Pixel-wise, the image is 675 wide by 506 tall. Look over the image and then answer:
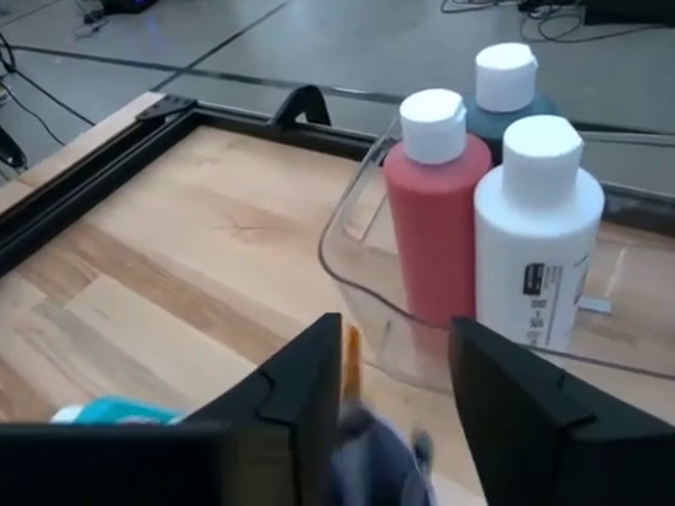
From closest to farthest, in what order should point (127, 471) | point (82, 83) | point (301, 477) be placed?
point (127, 471) → point (301, 477) → point (82, 83)

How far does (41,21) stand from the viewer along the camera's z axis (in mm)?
4539

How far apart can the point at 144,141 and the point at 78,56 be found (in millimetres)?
3873

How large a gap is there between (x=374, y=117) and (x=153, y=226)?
1.803 meters

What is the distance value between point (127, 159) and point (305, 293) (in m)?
0.319

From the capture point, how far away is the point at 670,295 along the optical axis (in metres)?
0.285

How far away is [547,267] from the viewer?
0.176 metres

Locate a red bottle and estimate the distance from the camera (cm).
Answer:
[436,211], 20.1 cm

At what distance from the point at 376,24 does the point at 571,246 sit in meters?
3.085

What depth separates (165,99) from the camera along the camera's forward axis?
0.619 m

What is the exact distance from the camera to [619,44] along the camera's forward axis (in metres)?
2.124

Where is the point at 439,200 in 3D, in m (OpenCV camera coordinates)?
(0.044, -0.023, 0.196)

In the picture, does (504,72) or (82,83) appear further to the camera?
(82,83)

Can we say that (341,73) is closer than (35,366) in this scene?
No

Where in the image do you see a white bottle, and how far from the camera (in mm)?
(539, 226), 167 mm

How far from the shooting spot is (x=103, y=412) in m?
0.267

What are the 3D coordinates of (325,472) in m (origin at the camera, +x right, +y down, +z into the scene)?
(-0.002, 0.041, 0.085)

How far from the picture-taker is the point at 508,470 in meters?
0.074

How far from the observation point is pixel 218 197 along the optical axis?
474 millimetres
